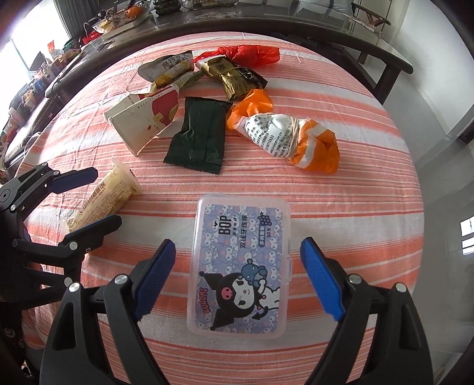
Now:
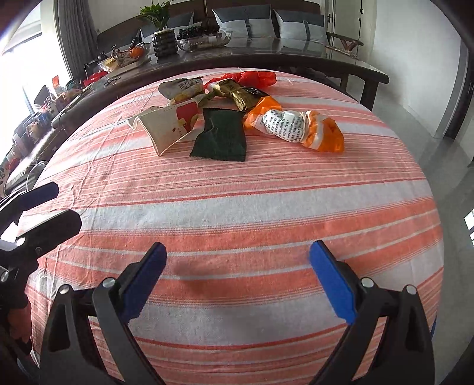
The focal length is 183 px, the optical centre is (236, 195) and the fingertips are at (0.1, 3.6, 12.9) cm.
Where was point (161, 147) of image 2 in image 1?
[135, 147]
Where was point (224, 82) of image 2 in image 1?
[214, 60]
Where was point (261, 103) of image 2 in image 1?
[250, 97]
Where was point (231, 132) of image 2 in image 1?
[210, 134]
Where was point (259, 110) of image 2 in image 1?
[246, 107]
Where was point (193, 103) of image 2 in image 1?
[173, 92]
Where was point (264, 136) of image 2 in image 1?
[247, 139]
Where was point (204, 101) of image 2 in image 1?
[191, 82]
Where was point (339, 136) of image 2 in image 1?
[334, 156]
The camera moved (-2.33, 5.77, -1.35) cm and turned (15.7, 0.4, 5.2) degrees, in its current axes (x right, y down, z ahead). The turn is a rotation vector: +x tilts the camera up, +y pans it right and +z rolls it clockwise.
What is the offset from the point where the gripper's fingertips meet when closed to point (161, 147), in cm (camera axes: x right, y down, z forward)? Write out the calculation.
Match in image 1: (135, 147)
Lens distortion: significant, but it mostly cancels in the depth
Corrected for the turn = (135, 147) rotated by (-15.7, -0.4, -5.2) degrees = (134, 207)
Parallax in y = 207 - 147 = 60 px
Pixels from centre = 207 - 195 = 12 px
Depth = (focal length * move down - pixels from centre * move ahead) / parallax = (183 * 5.77 - 12 * (-1.35)) / 60 = (1055.91 - (-16.2)) / 60 = 1072.11 / 60 = 17.9 cm
Right of the camera ≈ -8.1 cm
Down from the camera ≈ -5.2 cm
From the fingertips = (right, down, depth) - fingertips = (-8.1, -5.2, 17.9) - (0.1, 3.6, 12.9) = (-8.2, -8.8, 5.0) cm
If I closed now, would that point be between the fingertips? no
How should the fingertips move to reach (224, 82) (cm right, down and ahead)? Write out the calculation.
Match in image 1: (214, 60)
Lens distortion: too large to triangulate
Depth by eye ≈ 23.3 cm
Right of the camera ≈ -1.8 cm
Down from the camera ≈ -16.8 cm
From the fingertips = (right, down, depth) - fingertips = (-1.8, -16.8, 23.3) - (0.1, 3.6, 12.9) = (-1.9, -20.4, 10.4) cm
If I closed now, would that point be between the fingertips? no
